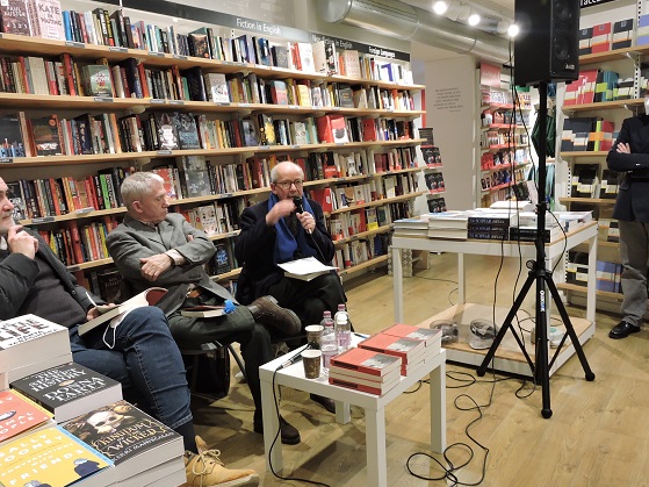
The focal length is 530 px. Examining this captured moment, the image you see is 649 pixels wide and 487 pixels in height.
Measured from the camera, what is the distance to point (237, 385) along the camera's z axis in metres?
3.13

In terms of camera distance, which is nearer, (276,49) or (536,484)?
(536,484)

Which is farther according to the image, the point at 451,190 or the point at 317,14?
the point at 451,190

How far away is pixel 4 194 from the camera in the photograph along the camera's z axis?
207cm

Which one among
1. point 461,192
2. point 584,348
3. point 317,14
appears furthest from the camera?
point 461,192

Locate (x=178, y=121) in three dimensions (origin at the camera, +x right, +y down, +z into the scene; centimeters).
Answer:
(-101, -84, 365)

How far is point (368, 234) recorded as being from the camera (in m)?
5.57

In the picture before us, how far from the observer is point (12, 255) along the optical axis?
1.92 meters

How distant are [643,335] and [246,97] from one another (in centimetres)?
331

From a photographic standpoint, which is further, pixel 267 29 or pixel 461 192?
pixel 461 192

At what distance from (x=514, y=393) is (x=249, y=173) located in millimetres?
2516

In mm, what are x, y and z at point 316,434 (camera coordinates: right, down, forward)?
(-40, 908, 2535)

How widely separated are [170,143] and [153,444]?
281 cm

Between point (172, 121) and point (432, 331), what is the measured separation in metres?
2.34

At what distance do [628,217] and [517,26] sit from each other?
5.50ft

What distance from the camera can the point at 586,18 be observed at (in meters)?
4.22

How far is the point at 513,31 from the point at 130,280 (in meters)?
2.27

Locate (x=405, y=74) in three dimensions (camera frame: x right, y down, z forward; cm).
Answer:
(95, -198, 630)

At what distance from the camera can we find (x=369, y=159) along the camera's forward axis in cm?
566

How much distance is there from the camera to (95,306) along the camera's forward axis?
228cm

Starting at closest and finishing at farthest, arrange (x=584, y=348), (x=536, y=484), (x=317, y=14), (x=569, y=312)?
(x=536, y=484)
(x=584, y=348)
(x=569, y=312)
(x=317, y=14)

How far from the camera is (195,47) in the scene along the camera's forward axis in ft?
12.0

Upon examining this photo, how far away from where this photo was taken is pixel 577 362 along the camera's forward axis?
329cm
